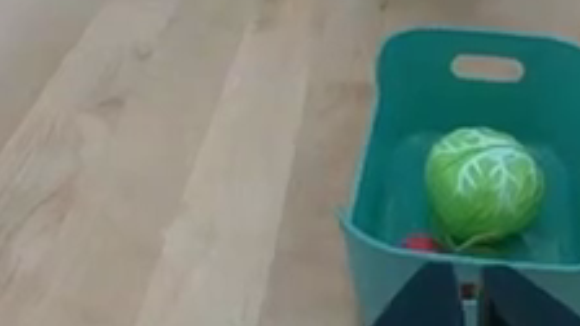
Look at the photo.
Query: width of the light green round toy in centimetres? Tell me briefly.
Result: Just about 4.6 cm.
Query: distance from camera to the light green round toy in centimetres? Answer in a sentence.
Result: I'd say 32.9 cm.
